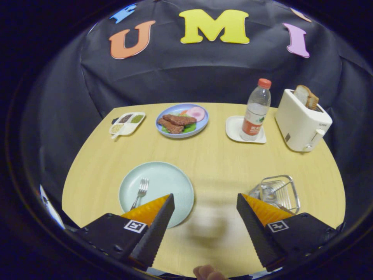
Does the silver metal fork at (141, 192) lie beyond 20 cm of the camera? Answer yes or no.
yes
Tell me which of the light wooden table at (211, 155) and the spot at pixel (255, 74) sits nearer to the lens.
light wooden table at (211, 155)
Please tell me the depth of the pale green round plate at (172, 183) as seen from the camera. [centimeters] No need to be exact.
30
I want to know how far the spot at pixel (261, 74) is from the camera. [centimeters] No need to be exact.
48
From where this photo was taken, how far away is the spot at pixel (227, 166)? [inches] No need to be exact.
13
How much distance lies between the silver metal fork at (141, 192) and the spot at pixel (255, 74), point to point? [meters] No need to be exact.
0.76
